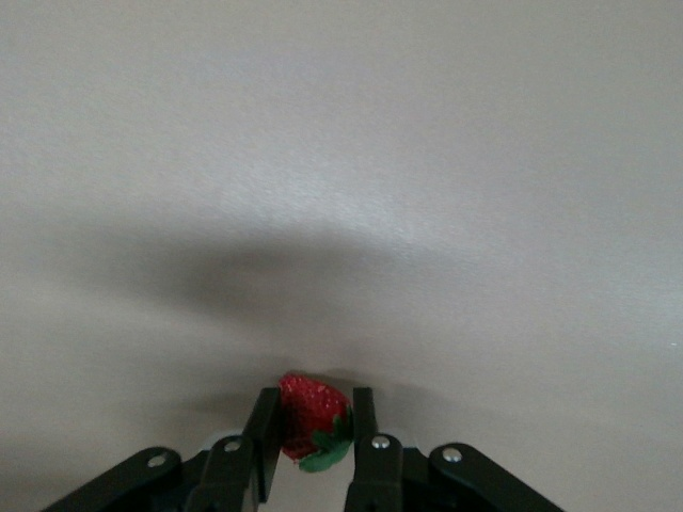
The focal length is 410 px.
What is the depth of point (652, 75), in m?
0.19
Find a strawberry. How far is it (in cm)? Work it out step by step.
Location: (318, 431)
Edge pixels: (314, 380), (319, 470)
Apparent size = √((319 - 314)² + (470 - 380)²) = 90 px
Real size ≈ 3.2 cm
Distance from the camera = focal length × real size / apparent size = 410 × 3.2 / 90 = 14.6 cm
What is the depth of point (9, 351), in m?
0.17
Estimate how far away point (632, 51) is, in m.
0.19
